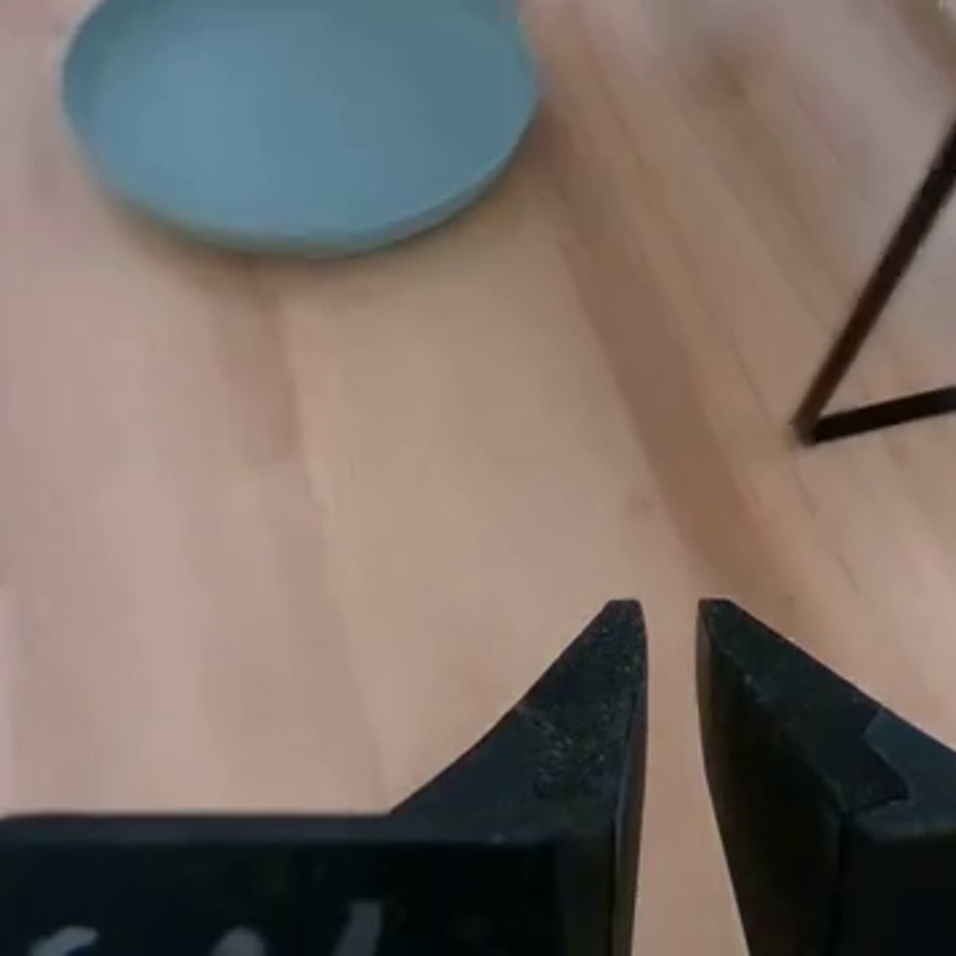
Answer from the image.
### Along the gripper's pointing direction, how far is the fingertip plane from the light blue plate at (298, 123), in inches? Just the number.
11.2

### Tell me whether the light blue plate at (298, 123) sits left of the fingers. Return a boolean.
True

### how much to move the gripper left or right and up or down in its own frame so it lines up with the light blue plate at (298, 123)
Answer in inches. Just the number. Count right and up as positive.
[-5.2, 2.8]

